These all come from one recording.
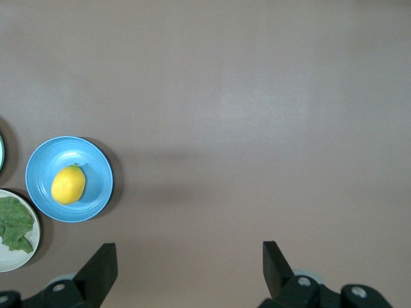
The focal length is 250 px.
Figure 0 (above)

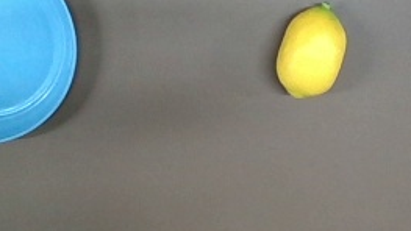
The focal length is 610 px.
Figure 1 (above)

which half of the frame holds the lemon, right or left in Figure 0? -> left
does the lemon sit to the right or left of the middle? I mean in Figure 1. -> right
